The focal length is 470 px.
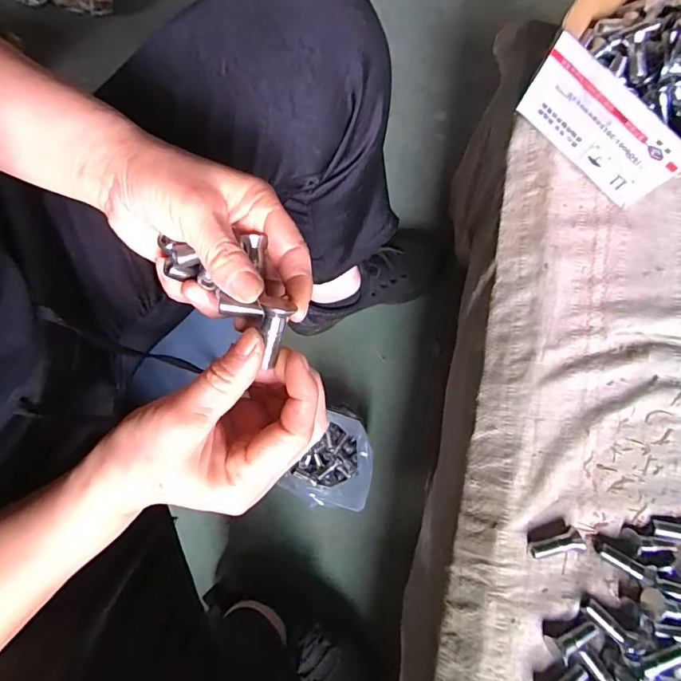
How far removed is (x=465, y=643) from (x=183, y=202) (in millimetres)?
353

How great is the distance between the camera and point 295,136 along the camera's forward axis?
1.051ft

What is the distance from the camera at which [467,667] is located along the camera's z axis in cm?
33.9

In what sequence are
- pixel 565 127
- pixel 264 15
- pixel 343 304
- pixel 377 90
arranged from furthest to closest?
pixel 343 304, pixel 565 127, pixel 377 90, pixel 264 15

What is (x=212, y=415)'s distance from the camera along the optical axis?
22.0cm

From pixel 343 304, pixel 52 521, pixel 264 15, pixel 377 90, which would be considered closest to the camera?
pixel 52 521

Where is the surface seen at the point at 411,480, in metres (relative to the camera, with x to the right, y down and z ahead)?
(0.099, 0.196, 0.660)

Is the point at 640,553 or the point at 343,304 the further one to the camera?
the point at 343,304

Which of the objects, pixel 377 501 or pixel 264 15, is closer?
pixel 264 15

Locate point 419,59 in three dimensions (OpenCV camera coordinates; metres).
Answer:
(0.135, -0.479, 0.803)

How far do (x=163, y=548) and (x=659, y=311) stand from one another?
0.425 m

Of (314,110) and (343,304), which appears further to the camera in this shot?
(343,304)

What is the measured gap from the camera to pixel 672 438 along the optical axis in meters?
0.362

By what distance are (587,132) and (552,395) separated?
20.8 cm

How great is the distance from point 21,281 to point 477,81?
0.730 m

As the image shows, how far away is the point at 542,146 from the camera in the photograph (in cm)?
40.8

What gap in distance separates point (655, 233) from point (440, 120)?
468mm

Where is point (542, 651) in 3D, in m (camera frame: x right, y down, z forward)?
(0.141, 0.217, 0.329)

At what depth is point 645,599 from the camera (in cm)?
33.0

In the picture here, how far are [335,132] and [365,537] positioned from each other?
52.1cm

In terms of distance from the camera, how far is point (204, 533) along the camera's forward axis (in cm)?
63.7

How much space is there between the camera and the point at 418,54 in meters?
0.807

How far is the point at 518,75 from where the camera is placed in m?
0.496
